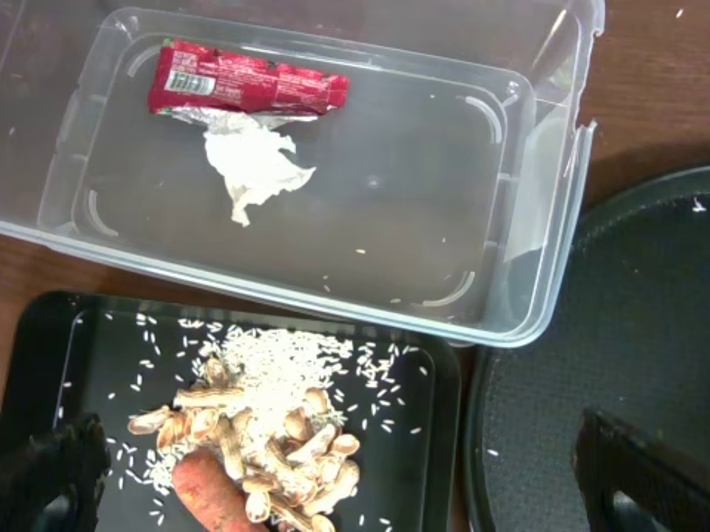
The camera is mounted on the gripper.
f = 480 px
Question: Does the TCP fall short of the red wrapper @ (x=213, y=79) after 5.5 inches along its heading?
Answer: yes

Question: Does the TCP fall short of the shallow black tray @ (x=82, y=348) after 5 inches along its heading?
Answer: yes

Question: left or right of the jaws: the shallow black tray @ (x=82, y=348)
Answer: left

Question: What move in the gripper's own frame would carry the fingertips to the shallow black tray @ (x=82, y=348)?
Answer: left 7.1 inches; down 4.9 inches; forward 7.9 inches

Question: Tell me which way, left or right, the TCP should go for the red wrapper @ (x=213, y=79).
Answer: left

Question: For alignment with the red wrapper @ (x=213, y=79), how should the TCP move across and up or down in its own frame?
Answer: left 3.7 inches; up 1.7 inches

